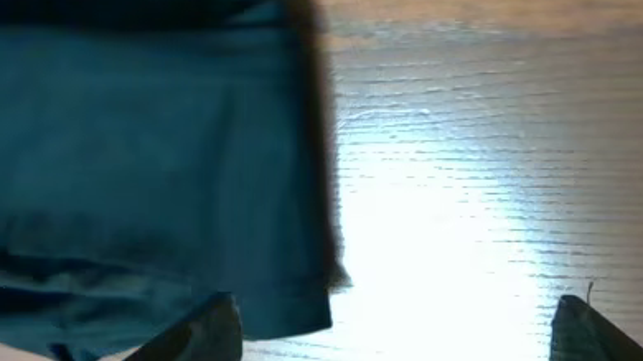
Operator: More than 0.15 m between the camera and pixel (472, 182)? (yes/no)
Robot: Yes
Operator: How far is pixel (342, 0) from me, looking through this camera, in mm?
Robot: 214 mm
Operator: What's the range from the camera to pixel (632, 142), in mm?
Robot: 195 mm
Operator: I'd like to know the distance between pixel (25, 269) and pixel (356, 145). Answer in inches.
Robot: 7.2 in
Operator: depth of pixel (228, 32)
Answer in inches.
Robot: 9.0 in
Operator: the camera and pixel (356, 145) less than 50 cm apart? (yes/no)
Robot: Yes
